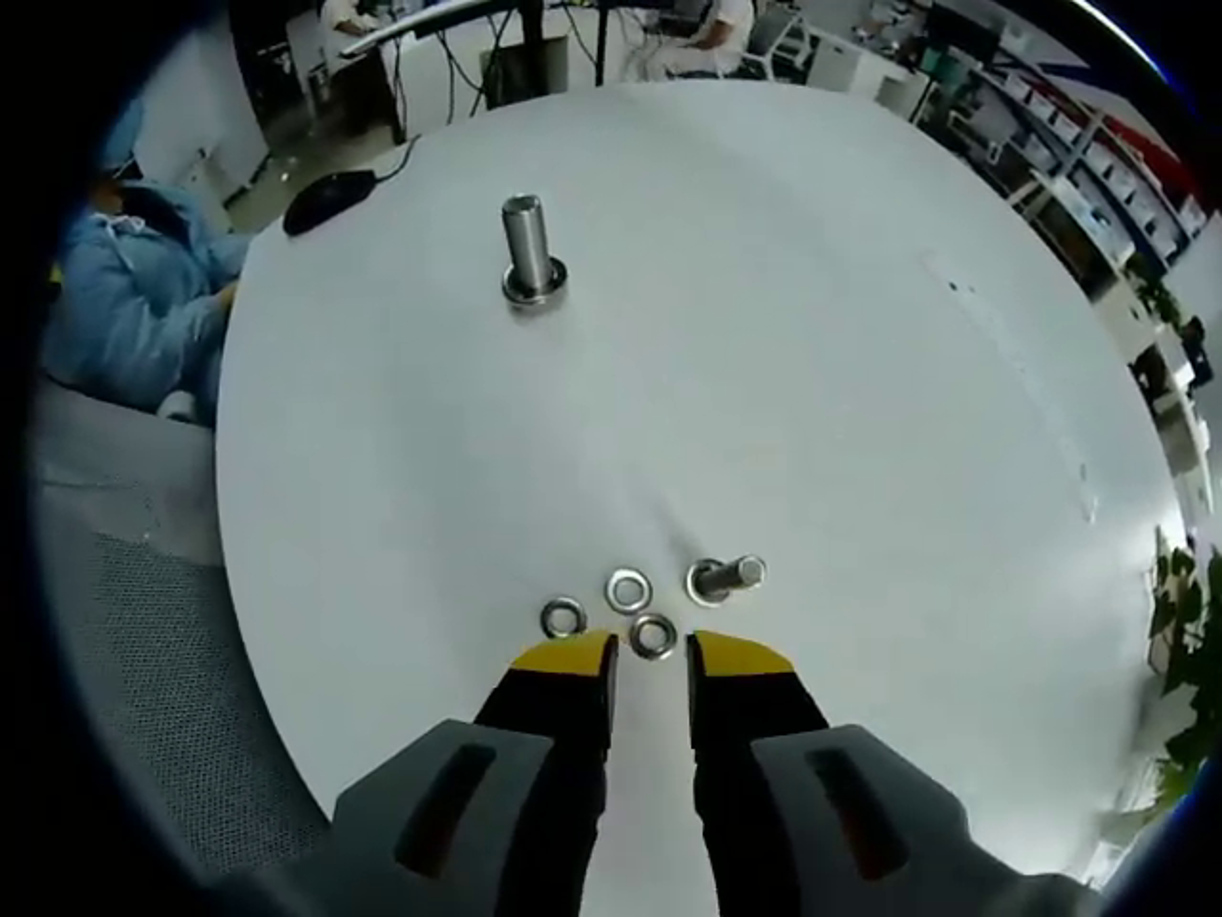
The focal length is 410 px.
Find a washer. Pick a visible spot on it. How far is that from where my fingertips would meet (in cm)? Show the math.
Where the fingertips would meet: pixel (671, 621), depth ≈ 12.8 cm
Washer: pixel (625, 574), depth ≈ 16.2 cm
Forward = object depth − fingertip depth = 16.2 − 12.8 = 3.4 cm
Right of the fingertips ≈ -1.7 cm
Down from the fingertips ≈ -0.7 cm
Straight-line distance = √(forward² + right² + down²) = √(3.4² + (-1.7)² + (-0.7)²) = 3.9 cm
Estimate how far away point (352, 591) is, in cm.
14.9
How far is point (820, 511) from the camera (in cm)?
17.7
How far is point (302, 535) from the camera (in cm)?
15.5
